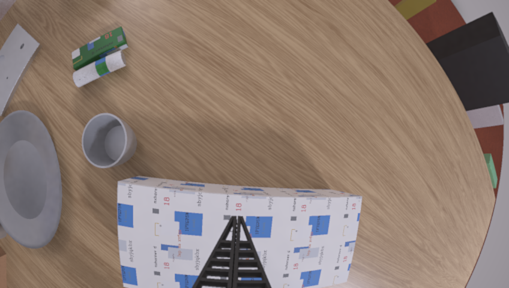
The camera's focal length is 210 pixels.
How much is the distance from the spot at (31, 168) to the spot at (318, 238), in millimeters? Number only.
372
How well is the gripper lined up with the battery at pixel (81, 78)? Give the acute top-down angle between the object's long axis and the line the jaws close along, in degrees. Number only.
21
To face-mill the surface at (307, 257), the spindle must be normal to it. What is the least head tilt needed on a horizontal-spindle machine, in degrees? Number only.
90
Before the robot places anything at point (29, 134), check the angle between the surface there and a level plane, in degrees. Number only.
18
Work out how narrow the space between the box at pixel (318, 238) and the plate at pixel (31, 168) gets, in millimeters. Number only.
102
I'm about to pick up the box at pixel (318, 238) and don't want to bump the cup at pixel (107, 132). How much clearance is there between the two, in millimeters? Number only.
18
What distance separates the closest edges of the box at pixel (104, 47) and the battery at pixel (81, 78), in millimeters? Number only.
4
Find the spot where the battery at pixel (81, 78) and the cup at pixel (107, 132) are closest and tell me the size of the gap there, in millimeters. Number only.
63
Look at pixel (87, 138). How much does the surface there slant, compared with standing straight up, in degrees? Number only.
1
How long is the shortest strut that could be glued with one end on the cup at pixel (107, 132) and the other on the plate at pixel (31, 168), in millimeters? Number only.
62
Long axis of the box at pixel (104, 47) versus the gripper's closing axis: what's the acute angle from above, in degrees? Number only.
24
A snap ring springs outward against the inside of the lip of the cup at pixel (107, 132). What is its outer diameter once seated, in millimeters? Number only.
50
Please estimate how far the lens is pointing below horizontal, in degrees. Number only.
76
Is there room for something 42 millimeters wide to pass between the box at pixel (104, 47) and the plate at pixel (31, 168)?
yes
